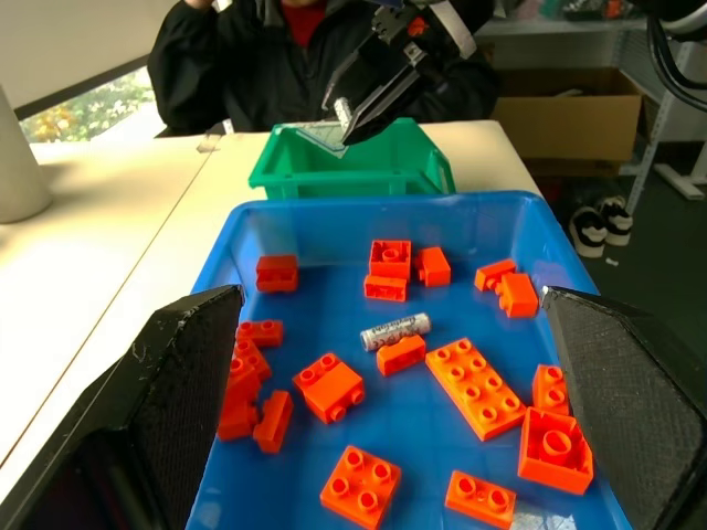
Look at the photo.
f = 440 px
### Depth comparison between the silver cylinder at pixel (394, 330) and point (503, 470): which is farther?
the silver cylinder at pixel (394, 330)

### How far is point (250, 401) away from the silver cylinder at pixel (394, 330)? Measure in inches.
3.8 inches

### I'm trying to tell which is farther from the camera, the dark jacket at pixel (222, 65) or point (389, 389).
the dark jacket at pixel (222, 65)

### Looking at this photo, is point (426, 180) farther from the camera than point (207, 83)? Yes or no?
no

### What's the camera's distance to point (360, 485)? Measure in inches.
8.2 inches

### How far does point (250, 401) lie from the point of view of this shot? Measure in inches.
9.6 inches

